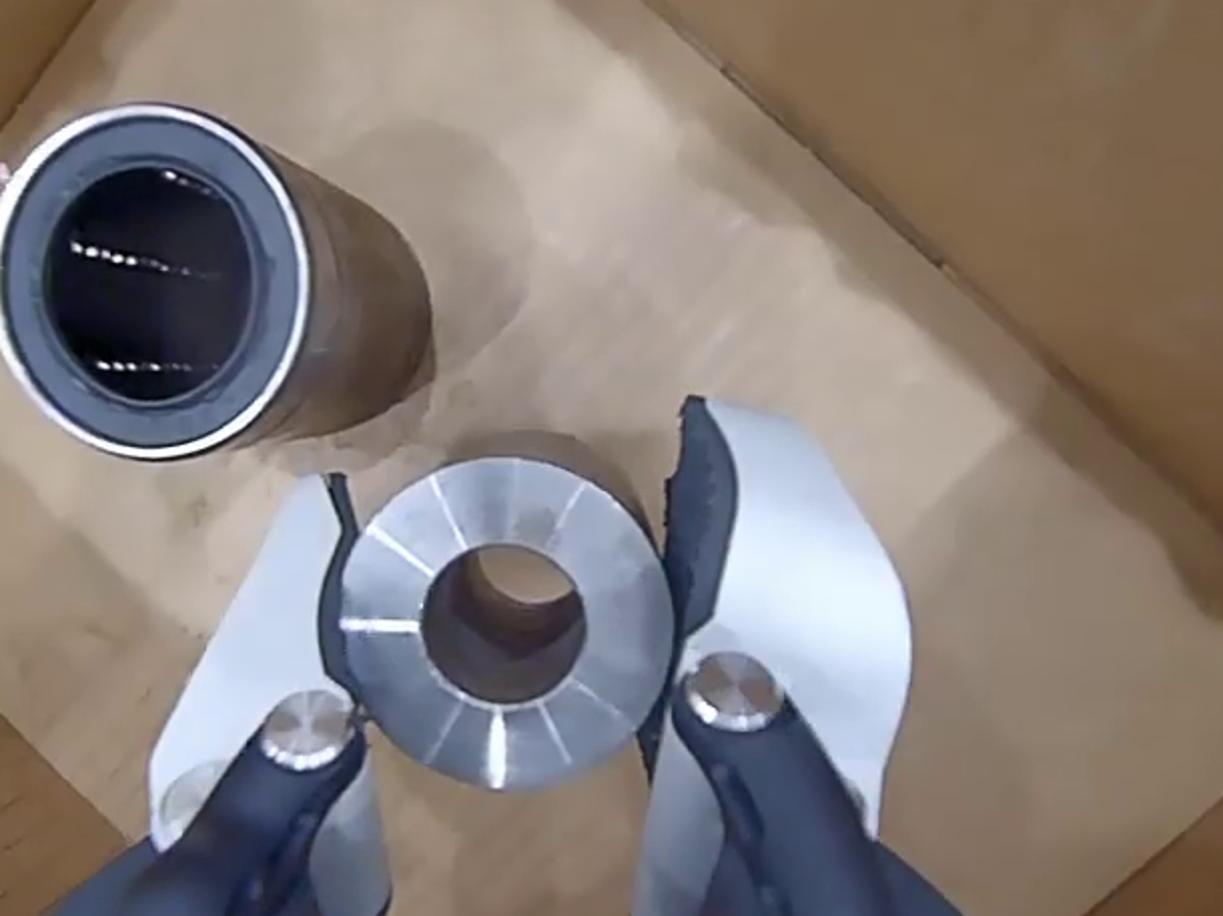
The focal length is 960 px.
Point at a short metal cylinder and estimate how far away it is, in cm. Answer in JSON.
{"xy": [187, 291], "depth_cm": 16.8}
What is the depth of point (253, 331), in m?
0.14
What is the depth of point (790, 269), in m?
0.19
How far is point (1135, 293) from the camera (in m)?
0.13
